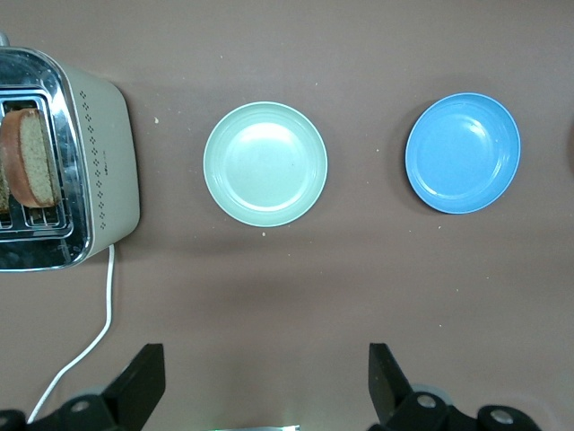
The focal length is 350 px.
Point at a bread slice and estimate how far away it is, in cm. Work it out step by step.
Pixel: (27, 157)
Endpoints: (17, 111), (36, 207)
Apparent size = √((36 - 17)² + (207 - 111)²) = 98 px
Actual size ≈ 9.9 cm
Distance from the camera = focal length × actual size / apparent size = 350 × 9.9 / 98 = 35.4 cm
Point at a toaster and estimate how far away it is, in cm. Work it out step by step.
Pixel: (84, 111)
Endpoints: (69, 66), (69, 266)
Apparent size = 266 - 66 = 200 px
Actual size ≈ 23.3 cm
Distance from the camera = focal length × actual size / apparent size = 350 × 23.3 / 200 = 40.8 cm
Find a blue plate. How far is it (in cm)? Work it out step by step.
Pixel: (463, 145)
Endpoints: (462, 93), (462, 213)
Apparent size = 213 - 93 = 120 px
Actual size ≈ 19.8 cm
Distance from the camera = focal length × actual size / apparent size = 350 × 19.8 / 120 = 57.8 cm
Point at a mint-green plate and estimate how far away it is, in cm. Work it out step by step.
Pixel: (265, 153)
Endpoints: (221, 120), (309, 207)
Apparent size = √((309 - 221)² + (207 - 120)²) = 124 px
Actual size ≈ 19.7 cm
Distance from the camera = focal length × actual size / apparent size = 350 × 19.7 / 124 = 55.6 cm
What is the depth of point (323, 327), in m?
0.643
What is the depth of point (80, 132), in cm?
39.5
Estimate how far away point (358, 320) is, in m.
0.644
